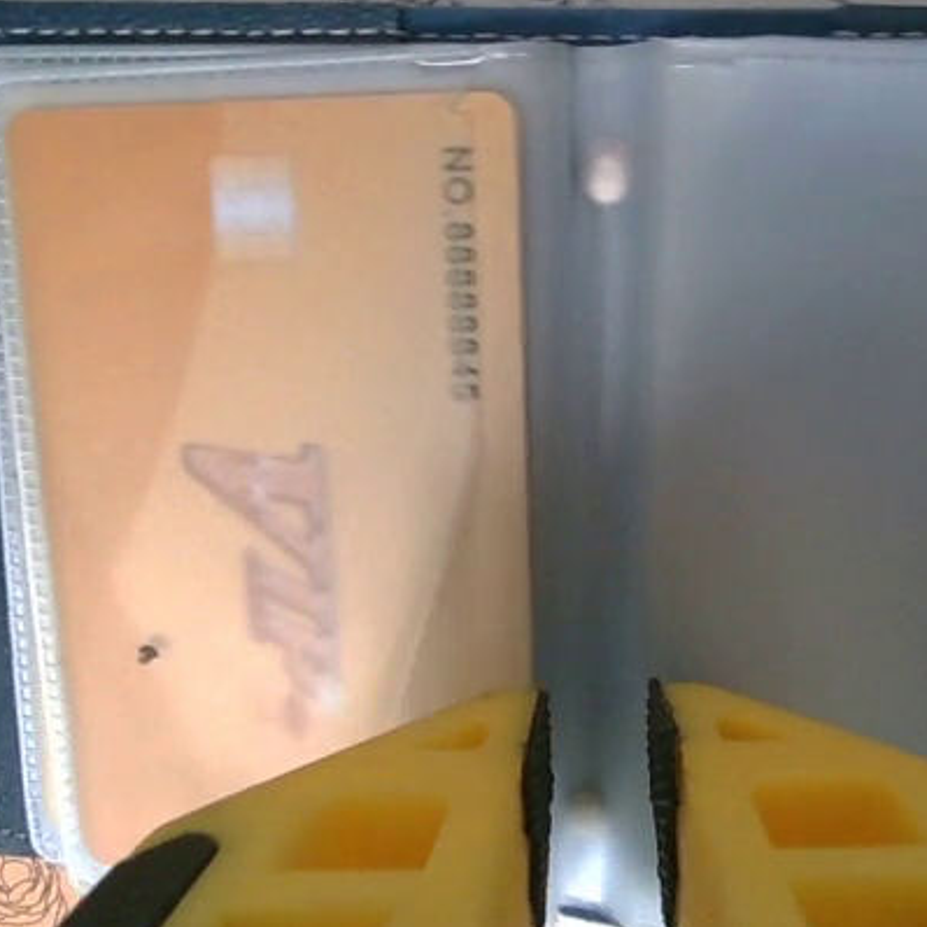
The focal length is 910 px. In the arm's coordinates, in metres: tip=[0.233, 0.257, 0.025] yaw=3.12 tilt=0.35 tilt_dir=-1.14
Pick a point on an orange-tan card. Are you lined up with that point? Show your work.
Orange-tan card: pixel (257, 455)
Where the gripper would land: (611, 689)
Error right in the image ≈ -0.037 m
Error up in the image ≈ 0.028 m
Image right, in the arm's axes = (cos(yaw), sin(yaw)) = (cos(3.12), sin(3.12)) = (-1.000, 0.022)
Image up, in the arm's axes = (-sin(yaw), cos(yaw)) = (-0.022, -1.000)
Move = error right · image right + error up · image up = -0.037 · (-1.000, 0.022) + 0.028 · (-0.022, -1.000) = (0.036, -0.029) m
New position = tip + move = (0.233, 0.257) + (0.036, -0.029) = (0.269, 0.228) m
Length of the move = √(0.036² + (-0.029)²) = 0.046 m
Lined up (within 0.02 m)? 0.046 ≥ 0.02, so no
